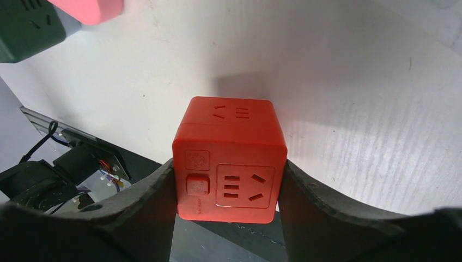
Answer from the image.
Question: For an observer opposite the camera and looking at it, does the red cube adapter at (230, 149) appear to the left of the pink plug at (92, 11)?
Answer: Yes.

Question: Coming at the pink plug at (92, 11) from the side opposite the gripper: is that from the left or right in the image?
Answer: Left.

Question: If the red cube adapter at (230, 149) were put where the pink plug at (92, 11) is and the pink plug at (92, 11) where the red cube adapter at (230, 149) is, would the pink plug at (92, 11) be moving away from the camera?
Answer: No.

Question: If pixels are streamed from the bottom row upward, does the pink plug at (92, 11) arrive after the red cube adapter at (230, 149)?
Answer: Yes.

